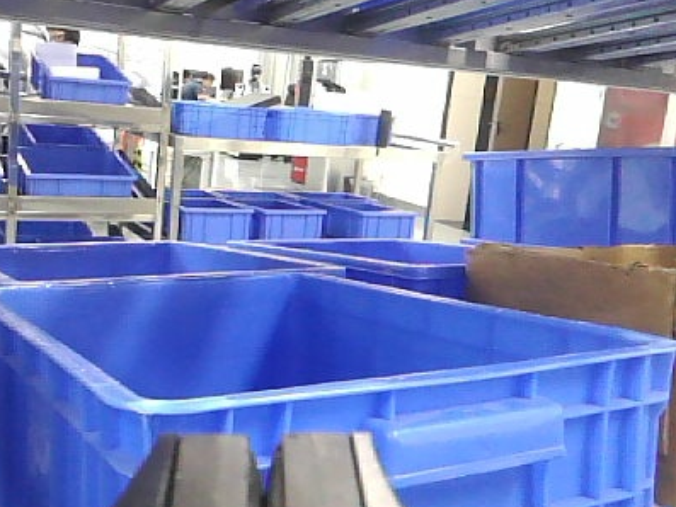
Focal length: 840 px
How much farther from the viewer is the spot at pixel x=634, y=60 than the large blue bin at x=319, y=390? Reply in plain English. Estimated 91.9 centimeters.
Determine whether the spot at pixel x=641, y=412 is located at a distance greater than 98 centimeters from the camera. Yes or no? no
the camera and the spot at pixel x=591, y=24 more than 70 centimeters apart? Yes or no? yes
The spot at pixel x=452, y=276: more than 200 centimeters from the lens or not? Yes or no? no
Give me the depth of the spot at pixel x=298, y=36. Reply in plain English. 105.1 centimeters from the camera.
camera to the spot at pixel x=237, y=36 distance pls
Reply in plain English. I'd say 103.6 centimeters.
